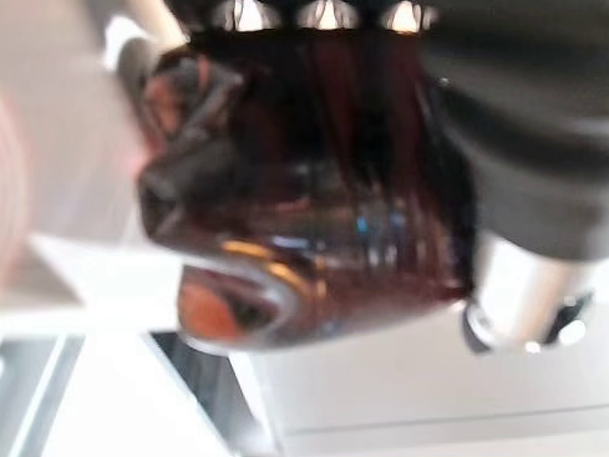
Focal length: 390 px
> Which has the larger depth value, the point at (527, 344) or the point at (467, 142)?
the point at (527, 344)
> Which one's nearer, the point at (553, 258) or the point at (432, 221)?
the point at (553, 258)
> Which is at a greater distance from the camera, the point at (577, 280) or the point at (172, 31)?
the point at (172, 31)
> Compute the depth of the point at (369, 202) in camera coordinates. Report lengths in cm.
9.3 cm
